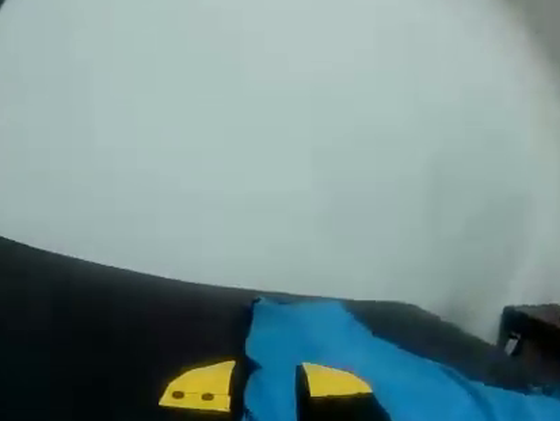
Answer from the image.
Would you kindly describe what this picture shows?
A gripper with two yellow-tipped fingers is at a piece of blue cloth, with a dark area behind it and a large, blurry pale surface filling most of the view.
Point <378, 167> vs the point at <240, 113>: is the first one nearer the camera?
nope
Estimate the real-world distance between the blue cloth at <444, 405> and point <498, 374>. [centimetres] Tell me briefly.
Close to 21.8 cm.
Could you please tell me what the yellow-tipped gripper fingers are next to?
A blue cloth
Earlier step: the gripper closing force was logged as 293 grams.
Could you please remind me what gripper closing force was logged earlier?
The logged gripper closing force was 293 grams.
